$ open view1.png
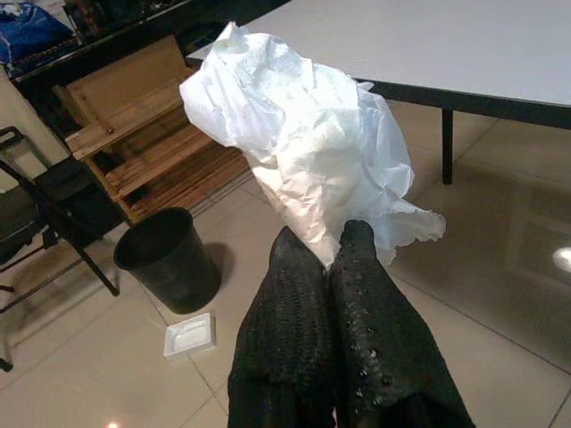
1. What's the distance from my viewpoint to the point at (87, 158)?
about 44.9 inches
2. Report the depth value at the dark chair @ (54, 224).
about 45.1 inches
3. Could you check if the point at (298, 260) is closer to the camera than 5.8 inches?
yep
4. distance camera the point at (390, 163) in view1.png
about 3.9 inches
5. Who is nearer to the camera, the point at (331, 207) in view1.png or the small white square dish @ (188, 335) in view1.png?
the point at (331, 207) in view1.png
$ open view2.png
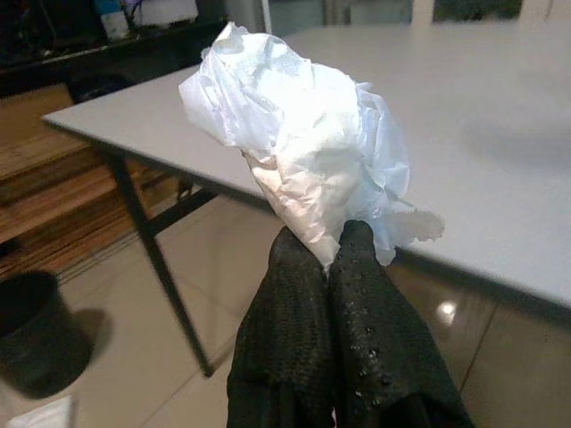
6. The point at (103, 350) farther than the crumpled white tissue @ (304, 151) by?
about 37.1 inches
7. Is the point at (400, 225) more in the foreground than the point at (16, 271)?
yep
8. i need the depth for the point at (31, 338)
about 32.6 inches
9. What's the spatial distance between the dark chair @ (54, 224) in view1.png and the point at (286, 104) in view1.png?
about 50.7 inches
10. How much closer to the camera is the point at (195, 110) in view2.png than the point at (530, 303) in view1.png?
29.4 inches
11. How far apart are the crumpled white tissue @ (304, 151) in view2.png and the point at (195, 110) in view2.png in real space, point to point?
about 1.2 inches
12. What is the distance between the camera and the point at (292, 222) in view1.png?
about 3.4 inches
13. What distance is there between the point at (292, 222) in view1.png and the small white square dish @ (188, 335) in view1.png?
about 40.5 inches
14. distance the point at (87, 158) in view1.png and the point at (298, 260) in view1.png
about 49.2 inches
